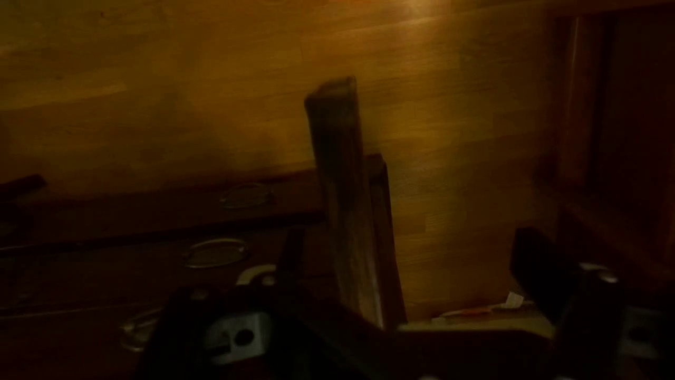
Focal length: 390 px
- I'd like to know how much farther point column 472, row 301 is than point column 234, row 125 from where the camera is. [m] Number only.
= 0.155
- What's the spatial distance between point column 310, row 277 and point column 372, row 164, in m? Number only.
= 0.432
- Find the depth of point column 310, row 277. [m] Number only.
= 0.472
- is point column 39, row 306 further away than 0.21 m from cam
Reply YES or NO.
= YES
